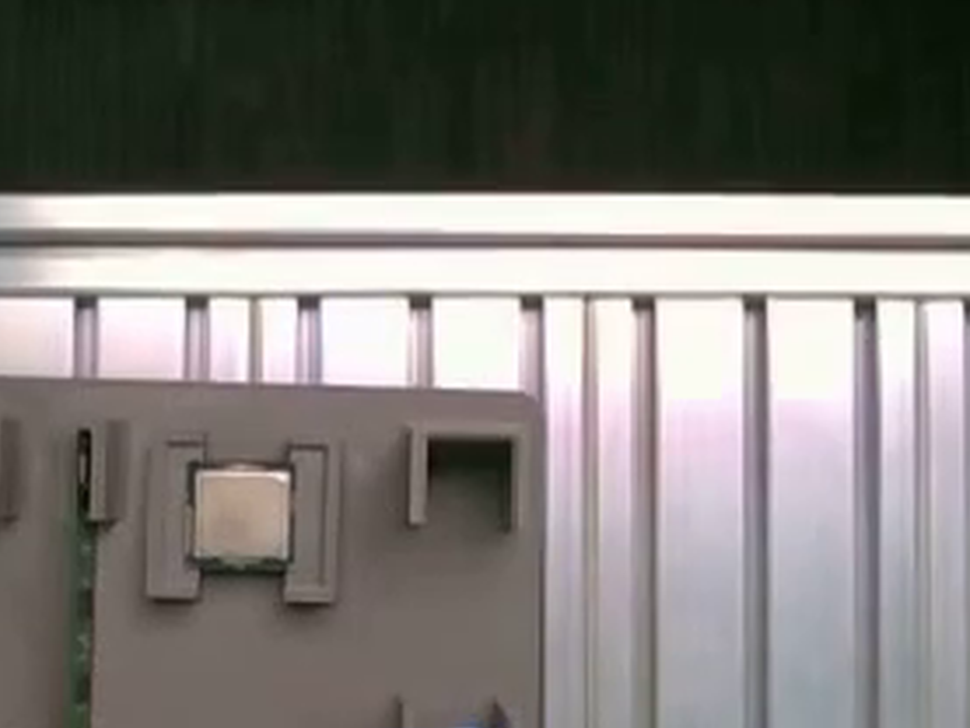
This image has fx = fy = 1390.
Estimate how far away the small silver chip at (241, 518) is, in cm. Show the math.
Real size ≈ 3.4 cm
Edge pixels: (190, 518), (292, 518)
Size in pixels = 292 - 190 = 102 px
Distance from the camera = focal length × real size / size in pixels = 1390 × 3.4 / 102 = 46.3 cm
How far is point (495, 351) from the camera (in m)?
0.493
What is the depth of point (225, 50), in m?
1.308
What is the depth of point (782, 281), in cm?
49.4
